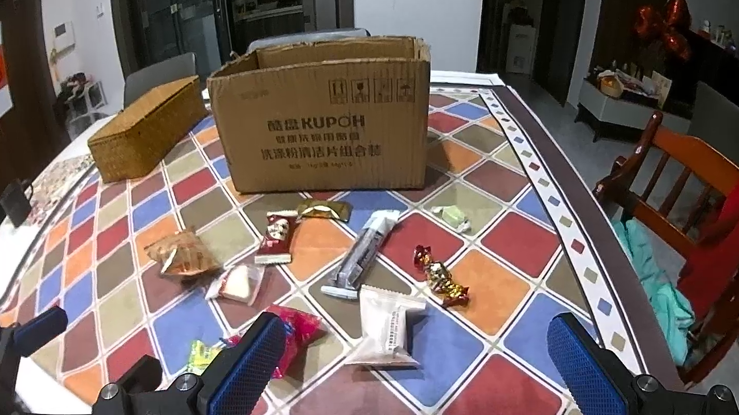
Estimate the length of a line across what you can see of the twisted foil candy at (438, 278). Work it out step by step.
Real size: about 6.1 cm
Edges: (414, 253), (463, 305)
Size in pixels = sqrt((463 - 414)^2 + (305 - 253)^2) = 71 px
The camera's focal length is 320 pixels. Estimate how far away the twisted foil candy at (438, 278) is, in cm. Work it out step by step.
Depth = focal length * real size / size in pixels = 320 * 6.1 / 71 = 27.5 cm
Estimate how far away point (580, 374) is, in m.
0.08
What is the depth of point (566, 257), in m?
0.29
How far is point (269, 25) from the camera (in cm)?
274.4
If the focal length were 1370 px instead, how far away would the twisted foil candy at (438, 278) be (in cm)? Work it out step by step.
Depth = focal length * real size / size in pixels = 1370 * 6.1 / 71 = 117.7 cm
